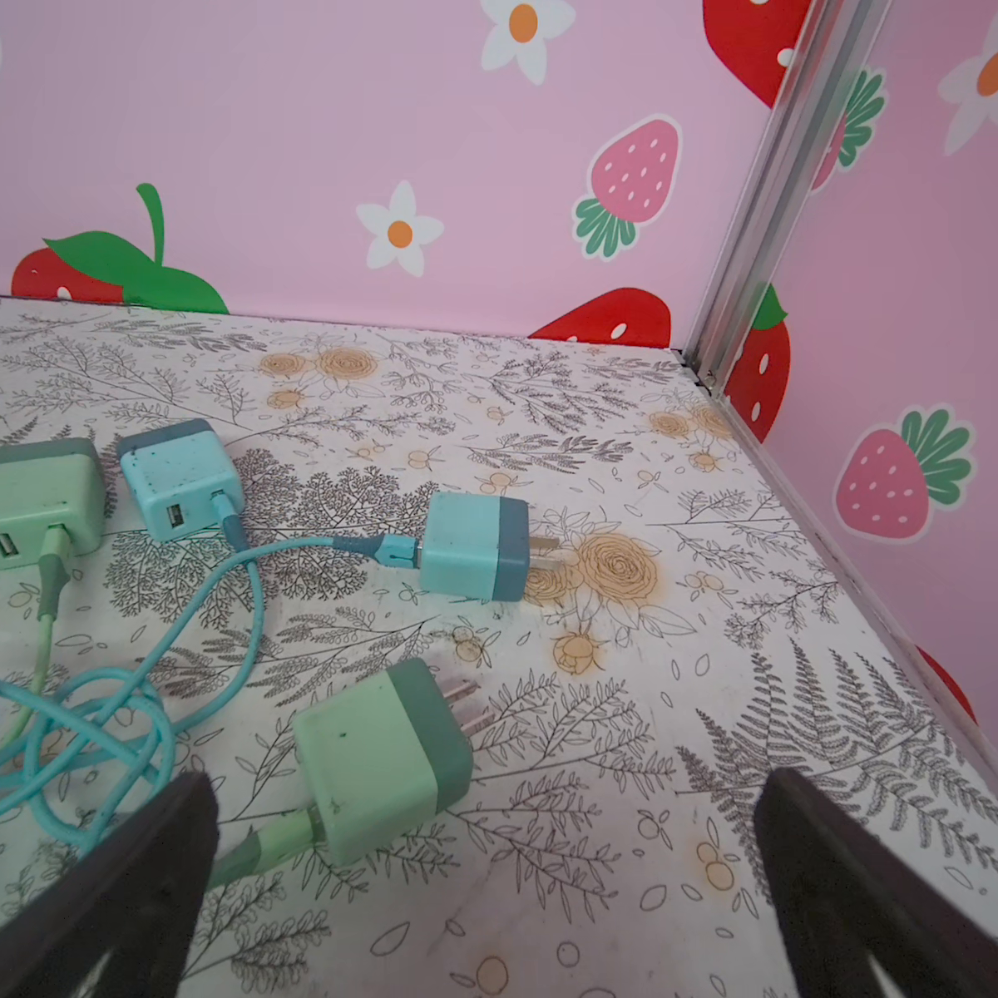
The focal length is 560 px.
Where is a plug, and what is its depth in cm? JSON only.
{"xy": [177, 466], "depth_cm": 24.4}
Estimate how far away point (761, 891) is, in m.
0.179
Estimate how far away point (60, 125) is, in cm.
36.1
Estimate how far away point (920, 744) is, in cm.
22.7
